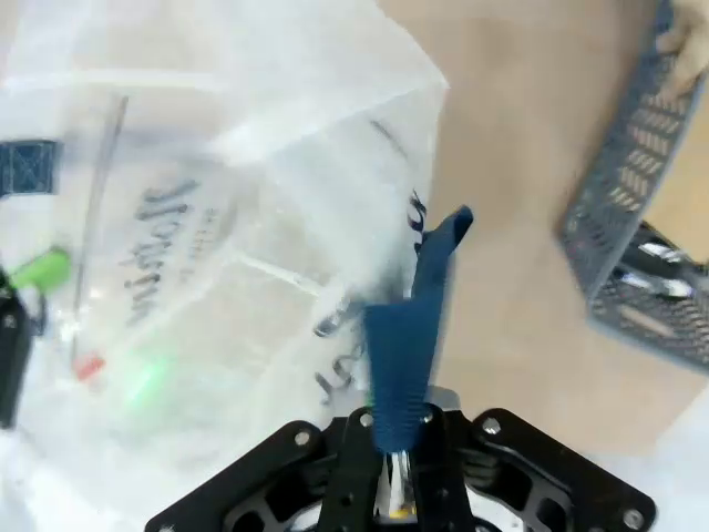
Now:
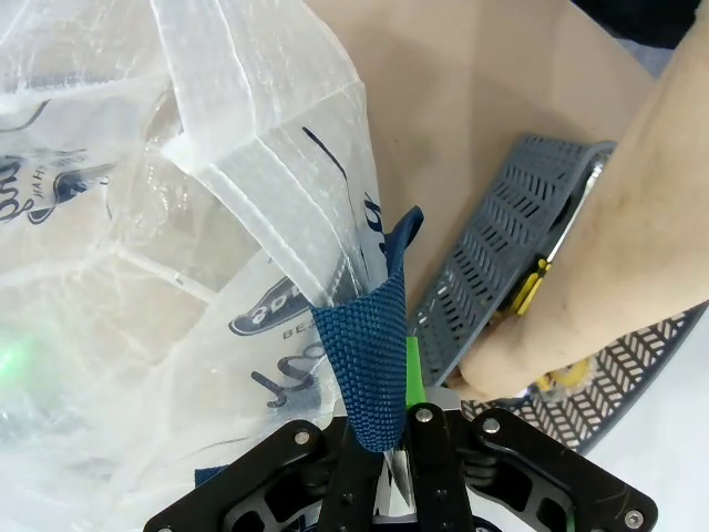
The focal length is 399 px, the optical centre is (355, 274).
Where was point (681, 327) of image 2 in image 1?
out of view
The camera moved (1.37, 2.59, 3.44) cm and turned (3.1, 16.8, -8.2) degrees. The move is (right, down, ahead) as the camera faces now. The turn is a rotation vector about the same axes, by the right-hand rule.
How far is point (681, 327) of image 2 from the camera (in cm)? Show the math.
In image 1: out of view, so can't triangulate
Estimated depth ≈ 27.7 cm
